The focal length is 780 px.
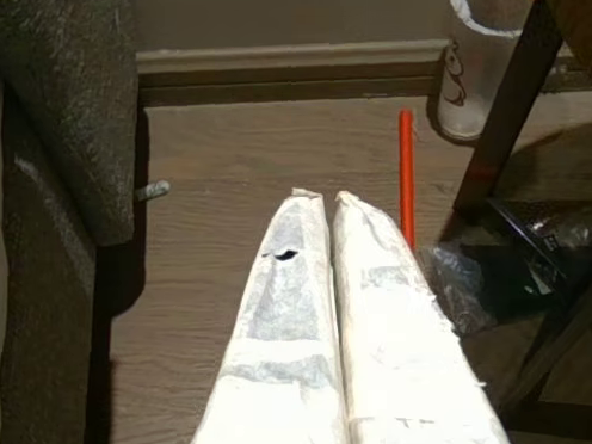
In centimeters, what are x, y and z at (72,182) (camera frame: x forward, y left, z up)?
(58.3, 17.0, 3.0)

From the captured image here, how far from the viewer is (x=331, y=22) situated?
84.7 centimetres

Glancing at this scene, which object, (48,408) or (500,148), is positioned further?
(500,148)

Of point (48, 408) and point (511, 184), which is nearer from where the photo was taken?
point (48, 408)

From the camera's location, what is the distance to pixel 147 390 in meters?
0.751

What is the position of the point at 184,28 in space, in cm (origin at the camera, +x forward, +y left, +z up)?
(83.1, 12.0, 20.5)

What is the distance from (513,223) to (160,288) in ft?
1.258

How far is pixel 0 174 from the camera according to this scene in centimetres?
45.8

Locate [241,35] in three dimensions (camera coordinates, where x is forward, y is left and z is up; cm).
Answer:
(85.3, 6.0, 20.2)

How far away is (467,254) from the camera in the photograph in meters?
0.854

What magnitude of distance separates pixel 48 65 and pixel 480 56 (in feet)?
1.557

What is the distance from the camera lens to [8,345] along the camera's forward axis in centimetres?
43.5

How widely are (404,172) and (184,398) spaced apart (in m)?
0.364

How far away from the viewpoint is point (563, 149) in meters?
0.915

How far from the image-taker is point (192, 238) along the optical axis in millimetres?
844

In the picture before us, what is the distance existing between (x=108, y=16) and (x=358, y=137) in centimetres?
37.6

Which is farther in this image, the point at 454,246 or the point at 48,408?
the point at 454,246

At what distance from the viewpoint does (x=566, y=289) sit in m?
0.826

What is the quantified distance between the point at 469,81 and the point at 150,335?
43.1 cm

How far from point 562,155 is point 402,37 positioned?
0.229m

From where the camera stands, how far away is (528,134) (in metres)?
0.916
